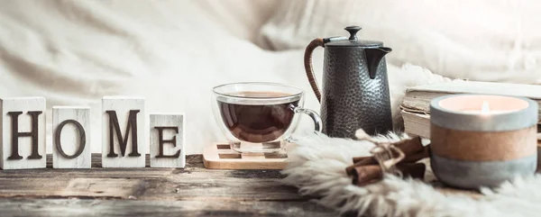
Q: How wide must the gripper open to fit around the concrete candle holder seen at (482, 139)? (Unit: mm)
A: That'd be about 109mm.
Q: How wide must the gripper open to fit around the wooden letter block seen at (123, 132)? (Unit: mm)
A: That'd be about 50mm.
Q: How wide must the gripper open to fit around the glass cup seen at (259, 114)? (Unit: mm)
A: That'd be about 87mm.
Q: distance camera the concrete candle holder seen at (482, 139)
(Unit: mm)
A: That's 1134mm.
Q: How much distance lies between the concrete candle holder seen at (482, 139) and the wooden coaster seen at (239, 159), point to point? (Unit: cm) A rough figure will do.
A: Straight line: 33cm.
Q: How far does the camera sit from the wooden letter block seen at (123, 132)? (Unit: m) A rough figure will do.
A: It's 1.32m away.
